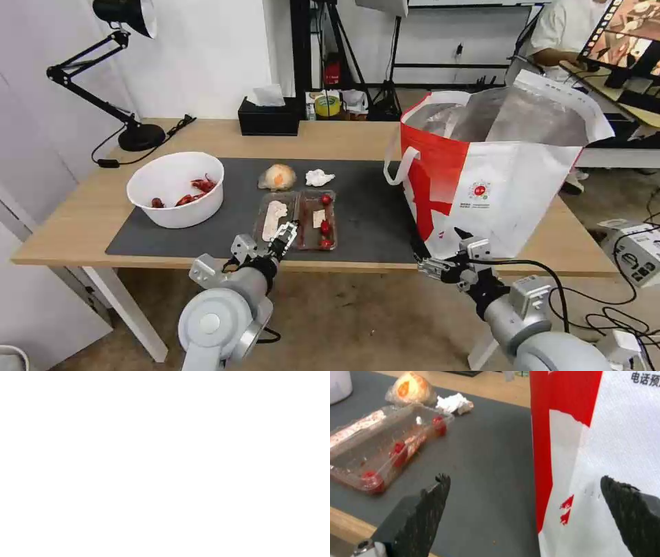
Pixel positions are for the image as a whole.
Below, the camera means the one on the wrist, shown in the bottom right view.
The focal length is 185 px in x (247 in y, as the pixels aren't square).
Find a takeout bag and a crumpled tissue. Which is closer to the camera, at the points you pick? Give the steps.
Takeout bag: pixel (625, 459), depth ≈ 12.4 cm
Crumpled tissue: pixel (453, 404), depth ≈ 43.4 cm
Depths: 12.4 < 43.4
Answer: takeout bag
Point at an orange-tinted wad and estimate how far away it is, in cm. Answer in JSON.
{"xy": [410, 389], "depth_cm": 44.0}
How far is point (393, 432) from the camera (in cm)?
37.9
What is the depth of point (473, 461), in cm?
33.9
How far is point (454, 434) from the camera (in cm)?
39.4
